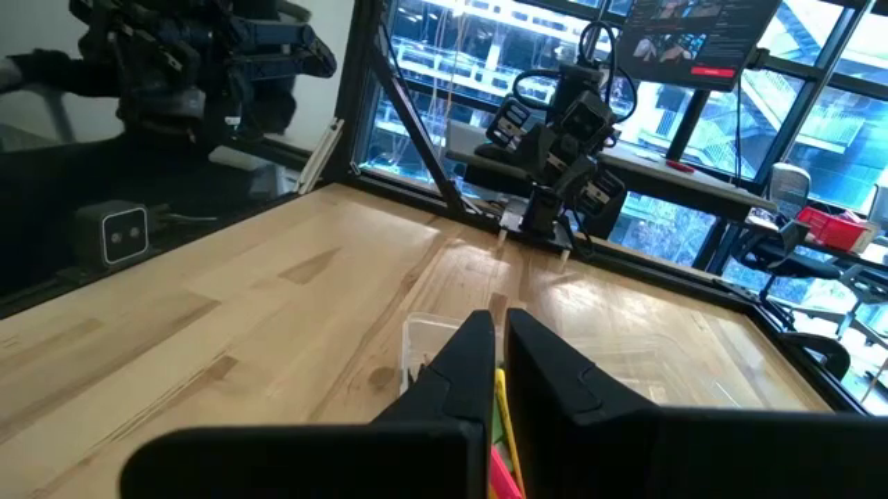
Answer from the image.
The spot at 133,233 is 35 mm above the table.
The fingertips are 185 mm off the table.
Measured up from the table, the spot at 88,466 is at 0 mm.
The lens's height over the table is 241 mm.
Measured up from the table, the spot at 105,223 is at 52 mm.
